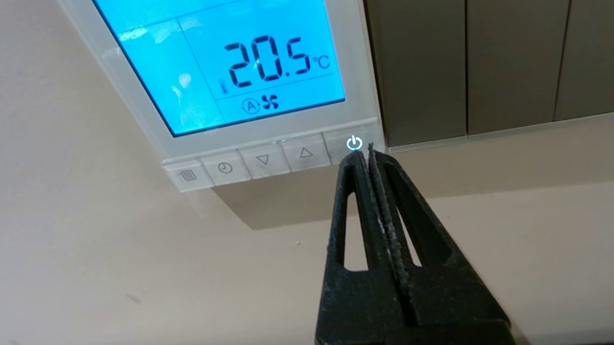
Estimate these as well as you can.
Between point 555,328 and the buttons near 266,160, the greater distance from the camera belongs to point 555,328.
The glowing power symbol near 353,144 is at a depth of 12.7 cm.
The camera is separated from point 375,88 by 11.6 cm.
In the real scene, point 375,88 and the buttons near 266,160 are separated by 4.9 cm, point to point.
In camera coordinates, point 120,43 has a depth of 11.4 cm.
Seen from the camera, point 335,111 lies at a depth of 12.1 cm.
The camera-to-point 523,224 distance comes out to 18.5 cm.
